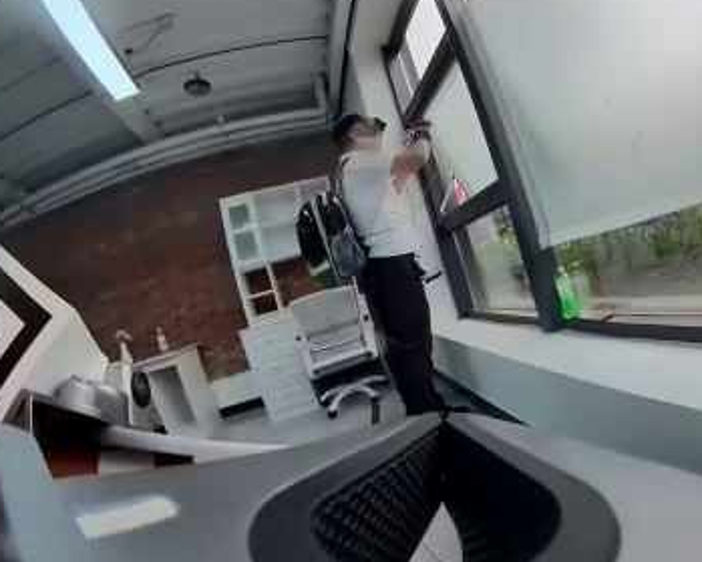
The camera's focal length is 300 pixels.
[INFO] measured depth of the spot at (558, 365) (centimeters): 73
[INFO] line length the spot at (320, 230) to the spot at (336, 369) (centimeters): 103
[INFO] the spot at (469, 371) compared to the spot at (296, 357), nearer: spot at (469, 371)
[INFO] distance from the spot at (479, 311) to the spot at (357, 85) (centimeters): 179
[INFO] farther item, the spot at (479, 311) vs the spot at (320, 230): spot at (479, 311)
[INFO] the spot at (357, 85) distance to camera (centimeters): 199
[INFO] measured depth of the spot at (336, 369) (centimeters): 197
